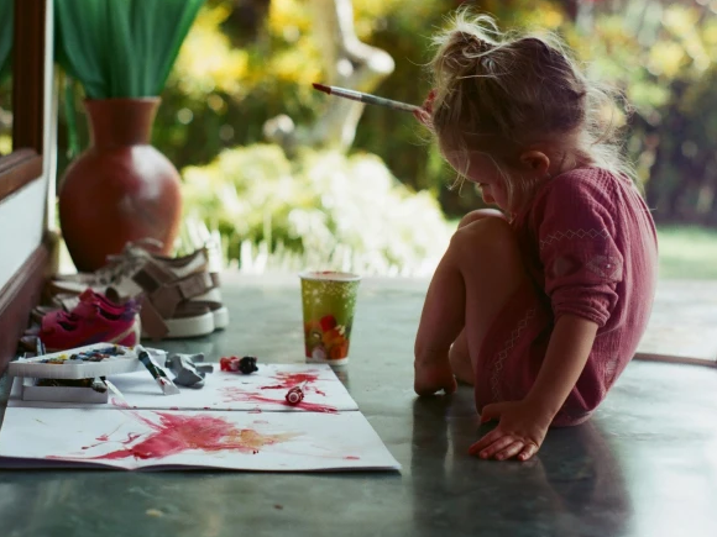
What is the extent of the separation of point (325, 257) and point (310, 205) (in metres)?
0.50

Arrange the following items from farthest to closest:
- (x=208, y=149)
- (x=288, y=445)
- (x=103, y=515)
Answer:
(x=208, y=149), (x=288, y=445), (x=103, y=515)

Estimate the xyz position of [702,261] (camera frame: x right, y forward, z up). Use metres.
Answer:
(1.73, 5.56, 0.04)

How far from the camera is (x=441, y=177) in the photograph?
630 cm

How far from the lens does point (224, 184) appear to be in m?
5.03

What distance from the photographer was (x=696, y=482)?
144 centimetres

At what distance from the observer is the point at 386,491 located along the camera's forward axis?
4.40 ft

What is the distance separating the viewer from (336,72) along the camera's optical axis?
232 inches

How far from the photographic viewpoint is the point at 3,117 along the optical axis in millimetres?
2500

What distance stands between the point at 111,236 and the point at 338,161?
2.77 m

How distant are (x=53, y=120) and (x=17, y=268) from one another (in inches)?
35.0

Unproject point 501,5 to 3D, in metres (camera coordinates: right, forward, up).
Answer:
(0.82, 6.38, 1.52)

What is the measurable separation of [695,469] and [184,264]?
1237 millimetres

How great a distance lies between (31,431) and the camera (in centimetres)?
150

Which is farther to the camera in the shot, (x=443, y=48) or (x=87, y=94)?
(x=87, y=94)

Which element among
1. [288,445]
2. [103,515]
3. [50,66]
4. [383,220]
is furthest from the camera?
[383,220]

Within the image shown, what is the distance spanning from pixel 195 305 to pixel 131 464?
0.94 metres

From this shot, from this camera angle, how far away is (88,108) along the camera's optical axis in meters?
2.91

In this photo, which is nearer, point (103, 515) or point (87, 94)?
point (103, 515)

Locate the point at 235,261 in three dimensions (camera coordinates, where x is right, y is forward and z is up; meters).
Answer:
(-0.49, 4.41, 0.03)

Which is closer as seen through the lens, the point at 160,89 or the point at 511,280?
the point at 511,280

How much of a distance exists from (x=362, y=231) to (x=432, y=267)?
1.11ft

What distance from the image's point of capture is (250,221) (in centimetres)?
460
